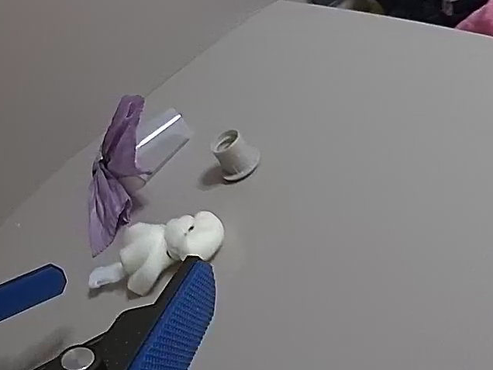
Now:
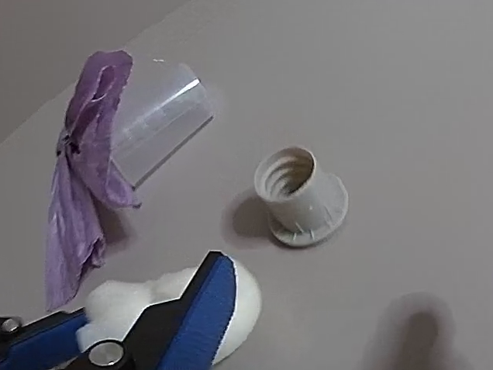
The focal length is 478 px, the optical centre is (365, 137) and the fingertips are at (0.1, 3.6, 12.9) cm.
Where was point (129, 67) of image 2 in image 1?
[142, 103]
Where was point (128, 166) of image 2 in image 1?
[141, 167]
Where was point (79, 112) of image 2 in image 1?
[115, 129]
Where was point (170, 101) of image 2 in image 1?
[163, 128]
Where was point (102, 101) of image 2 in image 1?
[131, 118]
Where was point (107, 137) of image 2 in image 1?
[133, 141]
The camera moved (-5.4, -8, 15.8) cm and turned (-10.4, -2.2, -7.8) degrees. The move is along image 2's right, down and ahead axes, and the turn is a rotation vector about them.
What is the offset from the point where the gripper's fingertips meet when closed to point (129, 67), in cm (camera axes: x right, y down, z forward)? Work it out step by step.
Same point in image 1: (142, 103)
Lens distortion: noticeable, but triangulation still works here
With the camera's turn undone = (142, 103) rotated by (10.4, 2.2, 7.8) degrees = (169, -14)
Parallax in y = -14 - 67 = -81 px
Pixels from centre = -14 - 137 = -151 px
Depth = (focal length * move down - pixels from centre * move ahead) / parallax = (478 * (-8) - (-151) * 15.8) / (-81) = (-3824 - (-2385.8)) / (-81) = -1438.2 / (-81) = 17.8 cm
Right of the camera: about -9.7 cm
Down from the camera: about -2.9 cm
Offset = (right, down, depth) - fingertips = (-9.7, -2.9, 17.8) - (0.1, 3.6, 12.9) = (-9.8, -6.5, 4.9) cm
Would the fingertips close on that exact spot? no
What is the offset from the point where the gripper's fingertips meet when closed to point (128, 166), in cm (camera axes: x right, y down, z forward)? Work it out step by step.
Same point in image 1: (141, 167)
Lens distortion: noticeable, but triangulation still works here
With the camera's turn undone = (141, 167) rotated by (10.4, 2.2, 7.8) degrees = (165, 51)
Parallax in y = 51 - 166 = -115 px
Pixels from centre = 51 - 137 = -86 px
Depth = (focal length * move down - pixels from centre * move ahead) / parallax = (478 * (-8) - (-86) * 15.8) / (-115) = (-3824 - (-1358.8)) / (-115) = -2465.2 / (-115) = 21.4 cm
Right of the camera: about -11.6 cm
Down from the camera: about 1.4 cm
Offset = (right, down, depth) - fingertips = (-11.6, 1.4, 21.4) - (0.1, 3.6, 12.9) = (-11.7, -2.2, 8.5) cm
Would the fingertips close on that exact spot? no
